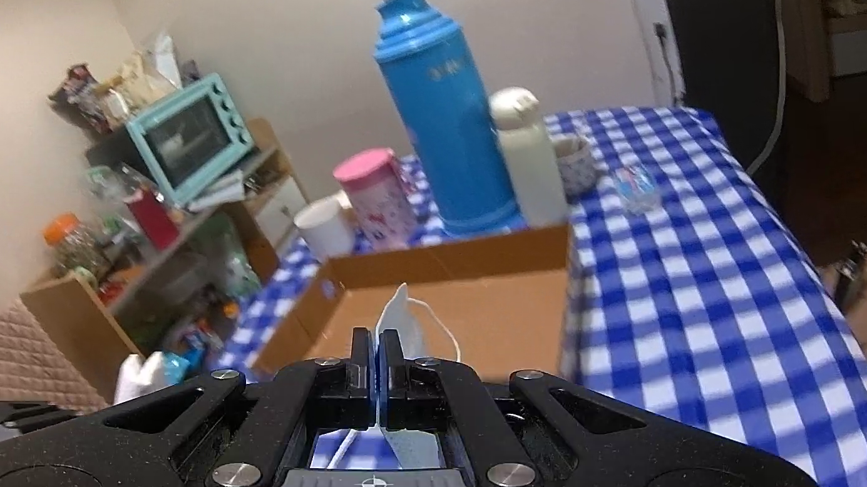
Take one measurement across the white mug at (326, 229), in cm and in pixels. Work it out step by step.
True size ≈ 7.4 cm
Edges: (305, 241), (346, 220)
Size in pixels = √((346 - 305)² + (241 - 220)²) = 46 px
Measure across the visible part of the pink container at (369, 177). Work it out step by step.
True size ≈ 8.6 cm
Edges: (356, 213), (406, 187)
Size in pixels = √((406 - 356)² + (213 - 187)²) = 56 px
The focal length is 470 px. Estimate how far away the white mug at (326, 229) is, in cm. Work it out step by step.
Distance = focal length × true size / size in pixels = 470 × 7.4 / 46 = 75.6 cm
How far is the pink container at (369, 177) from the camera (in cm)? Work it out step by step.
Distance = focal length × true size / size in pixels = 470 × 8.6 / 56 = 72.2 cm
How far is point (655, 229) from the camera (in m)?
0.51
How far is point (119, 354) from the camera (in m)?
0.92
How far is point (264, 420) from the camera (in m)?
0.07
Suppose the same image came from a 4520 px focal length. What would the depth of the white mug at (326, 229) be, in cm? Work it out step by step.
Distance = focal length × true size / size in pixels = 4520 × 7.4 / 46 = 727.1 cm
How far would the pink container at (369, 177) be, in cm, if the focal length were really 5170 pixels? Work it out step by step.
Distance = focal length × true size / size in pixels = 5170 × 8.6 / 56 = 794.0 cm
